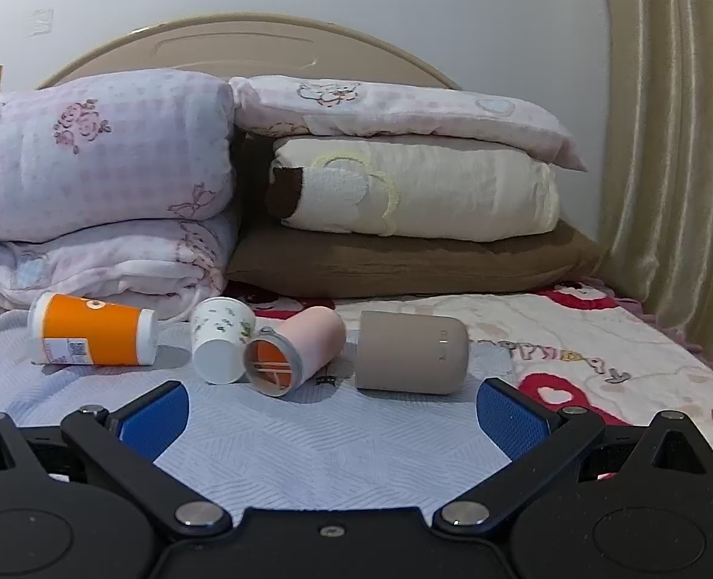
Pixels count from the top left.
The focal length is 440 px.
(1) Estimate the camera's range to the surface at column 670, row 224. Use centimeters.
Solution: 95.1 centimeters
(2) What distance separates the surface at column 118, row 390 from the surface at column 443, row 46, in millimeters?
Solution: 1105 millimeters
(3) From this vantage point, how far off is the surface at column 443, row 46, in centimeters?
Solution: 105.5 centimeters
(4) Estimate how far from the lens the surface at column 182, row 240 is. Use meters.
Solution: 0.558 meters
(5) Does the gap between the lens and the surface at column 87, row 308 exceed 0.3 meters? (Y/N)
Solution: Y
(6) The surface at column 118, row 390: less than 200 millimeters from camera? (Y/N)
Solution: N
